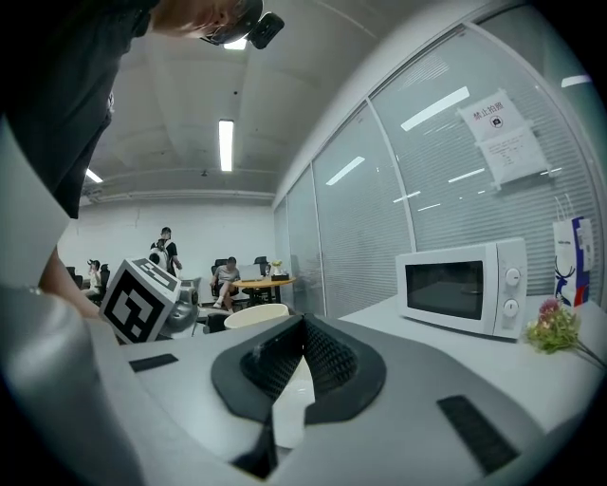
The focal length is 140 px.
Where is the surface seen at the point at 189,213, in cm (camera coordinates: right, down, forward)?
(-271.8, -72.6, 280.7)

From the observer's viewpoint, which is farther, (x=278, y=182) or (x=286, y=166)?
(x=278, y=182)

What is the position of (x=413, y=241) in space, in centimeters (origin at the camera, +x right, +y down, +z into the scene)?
(64.6, -1.4, 72.8)

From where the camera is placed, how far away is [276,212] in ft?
11.001

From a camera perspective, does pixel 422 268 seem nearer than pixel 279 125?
Yes

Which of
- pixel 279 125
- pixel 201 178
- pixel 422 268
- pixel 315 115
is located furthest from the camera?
pixel 201 178

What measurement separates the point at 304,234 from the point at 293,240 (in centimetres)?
44.0

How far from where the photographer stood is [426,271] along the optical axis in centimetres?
37.6

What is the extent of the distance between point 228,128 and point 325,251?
202.1 cm

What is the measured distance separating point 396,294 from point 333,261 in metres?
0.772

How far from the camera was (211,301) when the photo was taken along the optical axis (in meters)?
2.823

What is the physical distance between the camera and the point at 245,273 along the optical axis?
1.970m

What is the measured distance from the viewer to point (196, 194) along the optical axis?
8.541 ft

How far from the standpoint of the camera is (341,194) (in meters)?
1.306

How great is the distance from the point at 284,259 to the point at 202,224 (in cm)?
211.0

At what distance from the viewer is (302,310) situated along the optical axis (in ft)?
7.208

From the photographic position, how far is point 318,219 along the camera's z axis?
67.16 inches
